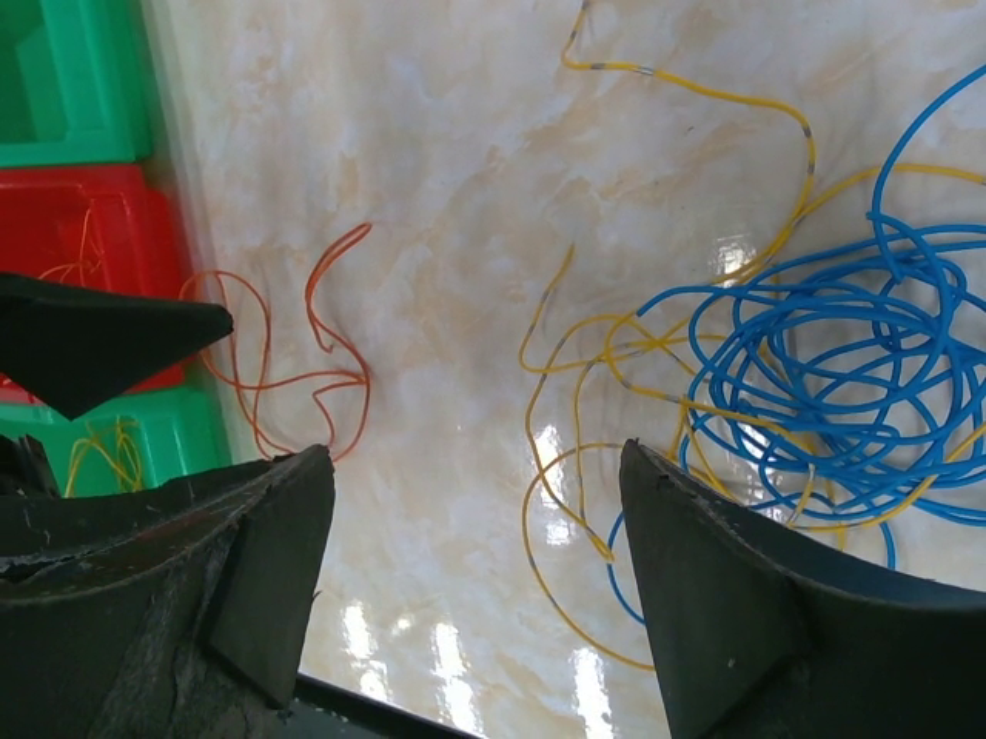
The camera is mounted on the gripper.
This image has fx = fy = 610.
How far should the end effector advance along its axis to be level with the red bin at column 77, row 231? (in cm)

25.6

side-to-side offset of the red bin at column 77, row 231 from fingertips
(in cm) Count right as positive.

-27.8

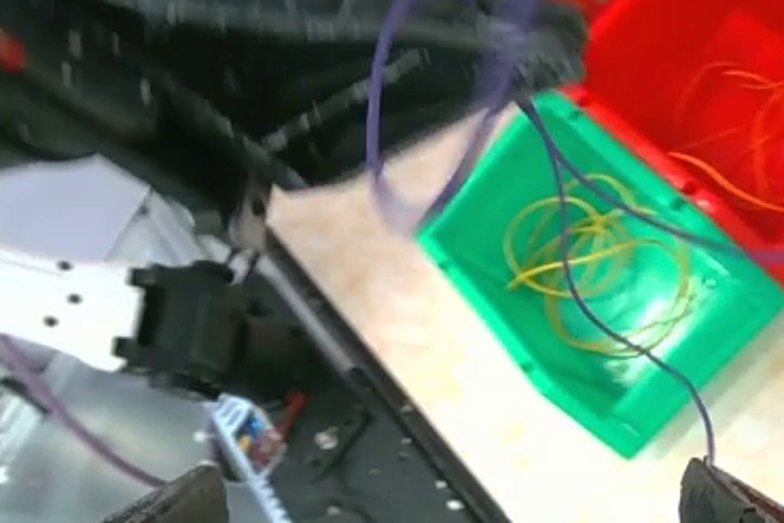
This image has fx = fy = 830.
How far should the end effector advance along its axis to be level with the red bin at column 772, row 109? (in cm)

33.6

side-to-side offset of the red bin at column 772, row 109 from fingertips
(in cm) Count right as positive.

+17.3

